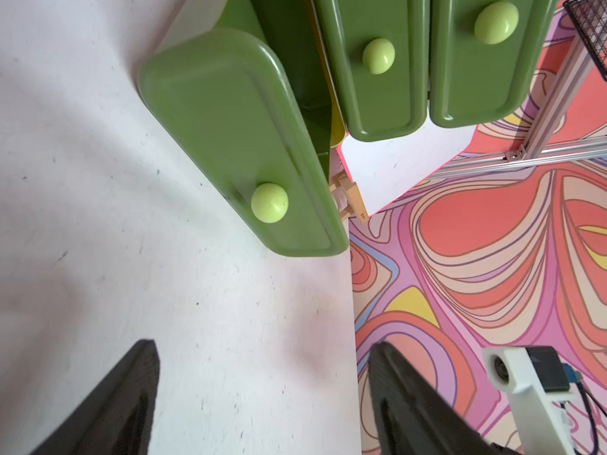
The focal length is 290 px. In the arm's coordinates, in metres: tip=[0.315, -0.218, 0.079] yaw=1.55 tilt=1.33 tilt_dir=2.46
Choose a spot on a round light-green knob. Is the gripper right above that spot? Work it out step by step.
Round light-green knob: at (498, 20)
Going straight down, the gripper lands at: (121, 351)
Error right in the picture ≈ 0.076 m
Error up in the picture ≈ 0.180 m
Picture right, in the arm's axes = (cos(yaw), sin(yaw)) = (cos(1.55), sin(1.55)) = (0.021, 1.000)
Picture up, in the arm's axes = (-sin(yaw), cos(yaw)) = (-1.000, 0.021)
Move = error right × picture right + error up × picture up = 0.076 × (0.021, 1.000) + 0.180 × (-1.000, 0.021) = (-0.178, 0.080) m
Target = tip + move = (0.315, -0.218) + (-0.178, 0.080) = (0.137, -0.138) m
Distance to move = √((-0.178)² + 0.080²) = 0.195 m
Lined up (within 0.02 m)? 0.195 ≥ 0.02, so no
